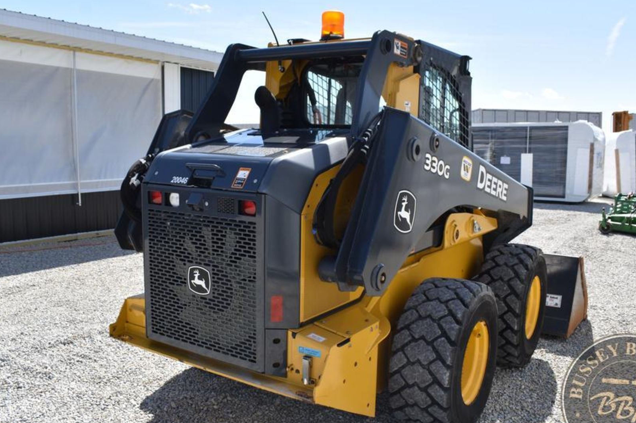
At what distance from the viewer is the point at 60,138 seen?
1004 cm

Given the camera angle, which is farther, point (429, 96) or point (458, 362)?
point (429, 96)

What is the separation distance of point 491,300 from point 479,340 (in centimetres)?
27

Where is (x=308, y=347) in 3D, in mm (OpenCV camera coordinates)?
(-49, 678, 2864)

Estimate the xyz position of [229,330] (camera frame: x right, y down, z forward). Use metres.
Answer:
(-0.47, 0.64, 3.06)

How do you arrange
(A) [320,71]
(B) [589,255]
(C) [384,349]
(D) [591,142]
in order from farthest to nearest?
(D) [591,142]
(B) [589,255]
(A) [320,71]
(C) [384,349]

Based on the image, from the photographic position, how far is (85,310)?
235 inches

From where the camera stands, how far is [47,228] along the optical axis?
9.83 metres

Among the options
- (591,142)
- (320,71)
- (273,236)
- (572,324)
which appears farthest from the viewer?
(591,142)

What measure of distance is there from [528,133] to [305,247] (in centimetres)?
1635

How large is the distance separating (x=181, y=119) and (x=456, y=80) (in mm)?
2105

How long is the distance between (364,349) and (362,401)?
0.27 m

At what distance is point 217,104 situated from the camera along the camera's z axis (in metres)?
4.08

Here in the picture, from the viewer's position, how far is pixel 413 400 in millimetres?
3170

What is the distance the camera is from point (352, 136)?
3269 mm

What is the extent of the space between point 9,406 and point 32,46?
7.29 meters

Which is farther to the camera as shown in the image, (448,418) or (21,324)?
(21,324)

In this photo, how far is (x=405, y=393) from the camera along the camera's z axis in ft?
10.5

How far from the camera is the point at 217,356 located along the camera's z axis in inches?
123

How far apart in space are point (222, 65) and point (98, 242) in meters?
6.92

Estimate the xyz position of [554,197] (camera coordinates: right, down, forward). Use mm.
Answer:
(7283, -440, 17727)

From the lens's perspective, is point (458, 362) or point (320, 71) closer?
point (458, 362)

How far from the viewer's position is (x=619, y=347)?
5084mm
